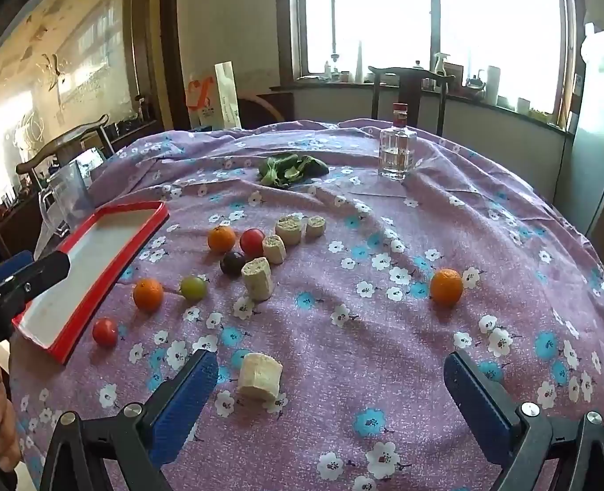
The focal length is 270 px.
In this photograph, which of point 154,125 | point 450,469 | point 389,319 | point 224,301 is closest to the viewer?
point 450,469

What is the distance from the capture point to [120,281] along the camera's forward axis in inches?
12.30

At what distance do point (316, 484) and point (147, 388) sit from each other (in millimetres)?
167

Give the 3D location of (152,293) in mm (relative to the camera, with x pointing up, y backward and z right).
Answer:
(-48, -259, -162)

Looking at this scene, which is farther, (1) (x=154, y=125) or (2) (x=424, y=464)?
(1) (x=154, y=125)

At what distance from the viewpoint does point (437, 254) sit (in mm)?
298

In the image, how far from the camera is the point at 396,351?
20.4cm

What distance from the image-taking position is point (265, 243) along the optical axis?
301 mm

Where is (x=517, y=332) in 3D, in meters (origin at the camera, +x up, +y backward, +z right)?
(-0.067, -0.161, 0.175)

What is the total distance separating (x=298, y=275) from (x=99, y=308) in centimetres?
26.8

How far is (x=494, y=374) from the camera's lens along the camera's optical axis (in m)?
0.151

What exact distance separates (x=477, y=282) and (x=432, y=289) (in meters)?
0.049

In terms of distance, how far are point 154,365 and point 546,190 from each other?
1.977 meters

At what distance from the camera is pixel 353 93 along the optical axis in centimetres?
143.6

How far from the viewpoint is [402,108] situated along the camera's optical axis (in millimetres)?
405

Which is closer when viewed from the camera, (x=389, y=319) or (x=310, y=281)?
(x=389, y=319)

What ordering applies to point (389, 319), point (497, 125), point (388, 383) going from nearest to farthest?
point (388, 383), point (389, 319), point (497, 125)

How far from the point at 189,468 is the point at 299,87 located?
183.3cm

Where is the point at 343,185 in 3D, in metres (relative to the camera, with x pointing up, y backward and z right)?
(0.101, -0.442, 0.067)

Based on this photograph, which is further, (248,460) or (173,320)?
(173,320)

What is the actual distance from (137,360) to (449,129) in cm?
165.2

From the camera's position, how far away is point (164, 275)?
12.29 inches

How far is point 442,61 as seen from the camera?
3.772ft
